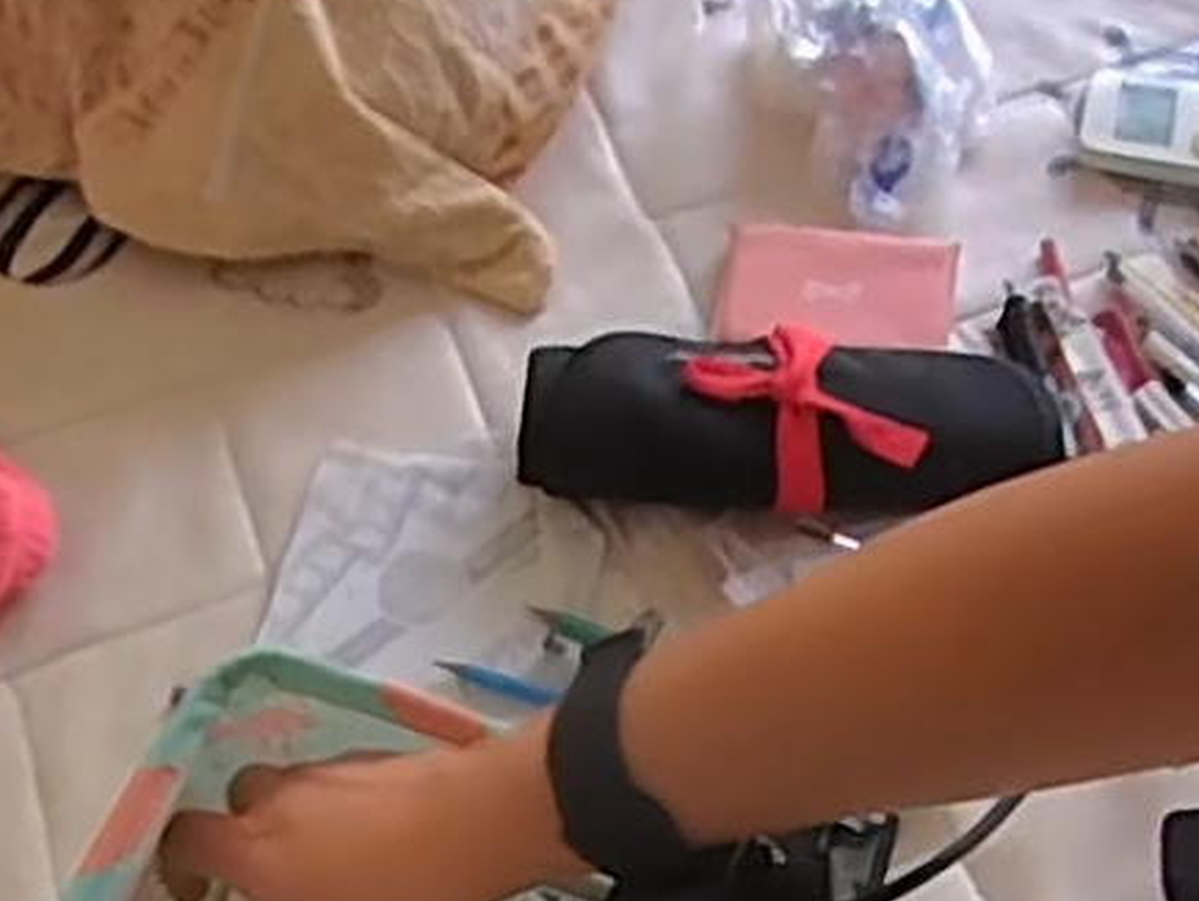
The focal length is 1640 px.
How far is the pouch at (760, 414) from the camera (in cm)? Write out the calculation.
Edges: (519, 410), (1070, 452)
Actual span ~ 22.0 cm
Span in pixels = sqrt((1070 - 519)**2 + (452 - 410)**2) = 553 px
Depth = focal length * actual span / span in pixels = 1640 * 22.0 / 553 = 65.2 cm
